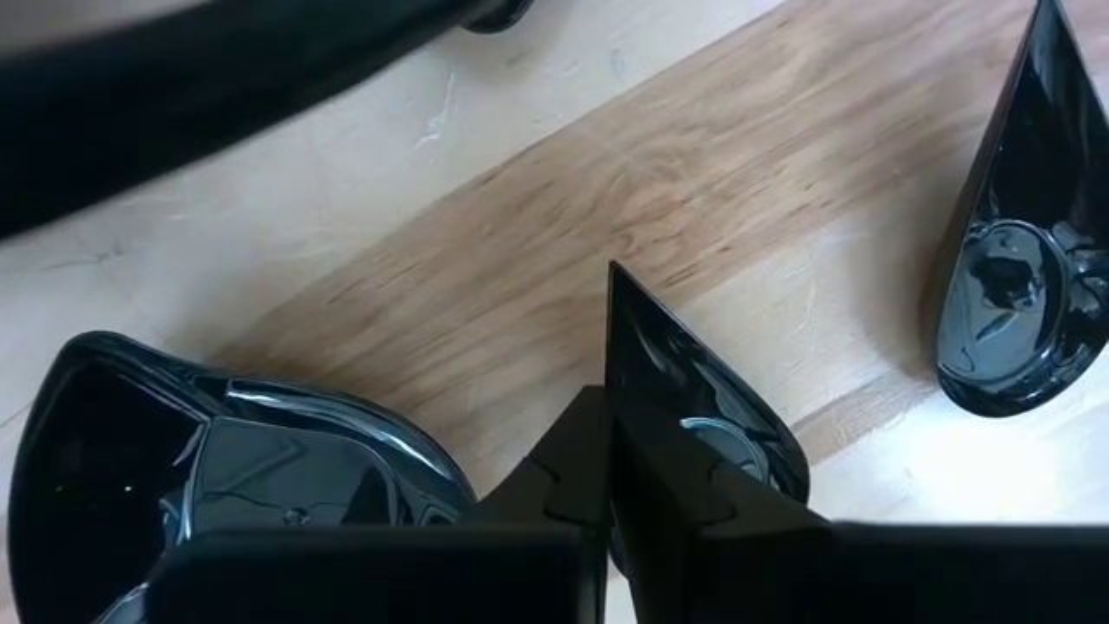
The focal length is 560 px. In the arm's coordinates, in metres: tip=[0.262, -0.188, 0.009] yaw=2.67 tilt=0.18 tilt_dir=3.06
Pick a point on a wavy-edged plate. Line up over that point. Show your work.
Wavy-edged plate: at (156, 468)
Going straight down, the gripper lands at: (587, 377)
Error right in the image ≈ -0.084 m
Error up in the image ≈ -0.006 m
Image right, in the arm's axes = (cos(yaw), sin(yaw)) = (cos(2.67), sin(2.67)) = (-0.891, 0.454)
Image up, in the arm's axes = (-sin(yaw), cos(yaw)) = (-0.454, -0.891)
Move = error right × image right + error up × image up = -0.084 × (-0.891, 0.454) + (-0.006) × (-0.454, -0.891) = (0.078, -0.033) m
Target = tip + move = (0.262, -0.188) + (0.078, -0.033) = (0.340, -0.221) m
Length of the move = √(0.078² + (-0.033)²) = 0.085 m
Lined up already (within 0.02 m)? 0.085 ≥ 0.02, so no
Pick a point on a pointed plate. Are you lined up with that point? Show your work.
Pointed plate: at (704, 416)
Going straight down, the gripper lands at: (587, 377)
Error right in the image ≈ 0.023 m
Error up in the image ≈ -0.005 m
Image right, in the arm's axes = (cos(yaw), sin(yaw)) = (cos(2.67), sin(2.67)) = (-0.891, 0.454)
Image up, in the arm's axes = (-sin(yaw), cos(yaw)) = (-0.454, -0.891)
Move = error right × image right + error up × image up = 0.023 × (-0.891, 0.454) + (-0.005) × (-0.454, -0.891) = (-0.018, 0.015) m
Target = tip + move = (0.262, -0.188) + (-0.018, 0.015) = (0.244, -0.173) m
Length of the move = √((-0.018)² + 0.015²) = 0.023 m
Lined up (within 0.02 m)? 0.023 ≥ 0.02, so no
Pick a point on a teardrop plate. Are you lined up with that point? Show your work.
Teardrop plate: at (1024, 260)
Going straight down, the gripper lands at: (587, 377)
Error right in the image ≈ 0.095 m
Error up in the image ≈ 0.027 m
Image right, in the arm's axes = (cos(yaw), sin(yaw)) = (cos(2.67), sin(2.67)) = (-0.891, 0.454)
Image up, in the arm's axes = (-sin(yaw), cos(yaw)) = (-0.454, -0.891)
Move = error right × image right + error up × image up = 0.095 × (-0.891, 0.454) + 0.027 × (-0.454, -0.891) = (-0.097, 0.019) m
Target = tip + move = (0.262, -0.188) + (-0.097, 0.019) = (0.165, -0.169) m
Length of the move = √((-0.097)² + 0.019²) = 0.099 m
Lined up (within 0.02 m)? 0.099 ≥ 0.02, so no
